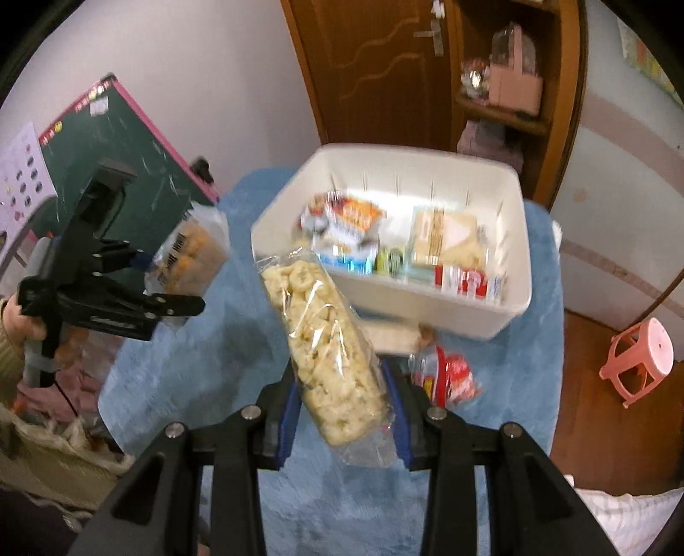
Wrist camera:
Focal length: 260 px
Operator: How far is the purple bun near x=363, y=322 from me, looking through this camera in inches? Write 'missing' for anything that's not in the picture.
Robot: missing
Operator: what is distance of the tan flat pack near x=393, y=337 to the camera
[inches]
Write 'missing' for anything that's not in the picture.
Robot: 10
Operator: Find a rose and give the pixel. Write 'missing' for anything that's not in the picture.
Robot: missing
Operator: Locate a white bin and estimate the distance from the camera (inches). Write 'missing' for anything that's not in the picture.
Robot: x=520, y=256, 9 in
